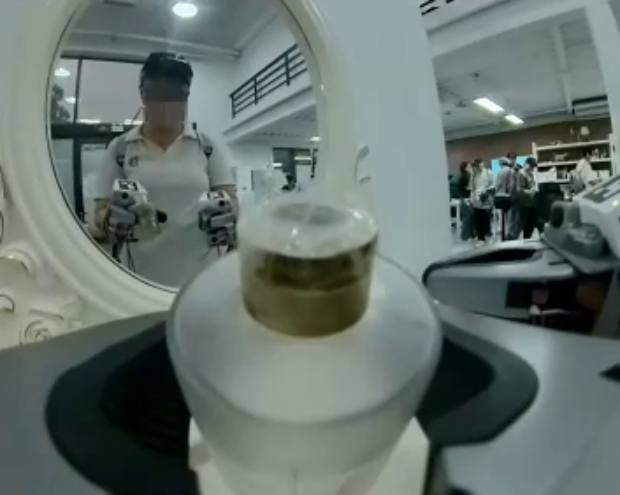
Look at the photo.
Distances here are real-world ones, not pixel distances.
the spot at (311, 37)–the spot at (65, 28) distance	414 mm.
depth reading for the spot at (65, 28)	179 mm.
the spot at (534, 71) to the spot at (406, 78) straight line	3810 mm.
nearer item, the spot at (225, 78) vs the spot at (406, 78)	The spot at (225, 78).
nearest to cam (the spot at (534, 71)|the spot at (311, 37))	The spot at (311, 37).
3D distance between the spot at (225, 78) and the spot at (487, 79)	4306 mm.
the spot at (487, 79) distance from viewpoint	2949 mm.
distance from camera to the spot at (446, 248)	884 mm.
